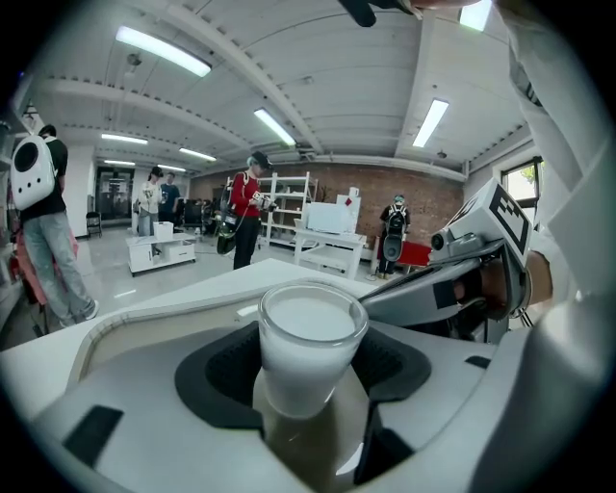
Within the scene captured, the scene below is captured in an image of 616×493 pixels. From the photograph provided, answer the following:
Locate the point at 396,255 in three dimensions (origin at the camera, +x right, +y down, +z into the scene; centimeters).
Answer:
(169.3, 14.1, 253.3)

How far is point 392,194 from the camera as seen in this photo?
10.631ft

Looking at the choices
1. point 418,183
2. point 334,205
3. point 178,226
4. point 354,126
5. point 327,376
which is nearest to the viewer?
point 327,376

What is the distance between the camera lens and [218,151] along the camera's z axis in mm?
4079

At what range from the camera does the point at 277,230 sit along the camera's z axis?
431.6 centimetres

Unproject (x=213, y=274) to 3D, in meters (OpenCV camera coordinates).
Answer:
(-1.316, 0.373, 1.817)

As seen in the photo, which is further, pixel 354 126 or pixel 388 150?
pixel 388 150

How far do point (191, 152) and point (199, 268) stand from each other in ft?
12.558

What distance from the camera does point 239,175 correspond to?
1.321m

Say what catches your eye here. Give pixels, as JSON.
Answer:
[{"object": "cup", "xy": [310, 348]}, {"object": "dish", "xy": [145, 332]}]

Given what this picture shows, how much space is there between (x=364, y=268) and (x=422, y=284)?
331.4 cm

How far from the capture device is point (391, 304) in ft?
0.329

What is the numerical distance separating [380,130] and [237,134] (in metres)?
3.490

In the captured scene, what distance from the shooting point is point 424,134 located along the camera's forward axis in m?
1.543

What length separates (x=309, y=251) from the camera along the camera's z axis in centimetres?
144.0

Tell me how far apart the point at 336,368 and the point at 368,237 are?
3.909m

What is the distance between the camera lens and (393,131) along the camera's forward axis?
7.189ft

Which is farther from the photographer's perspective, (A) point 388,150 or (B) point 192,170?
(B) point 192,170
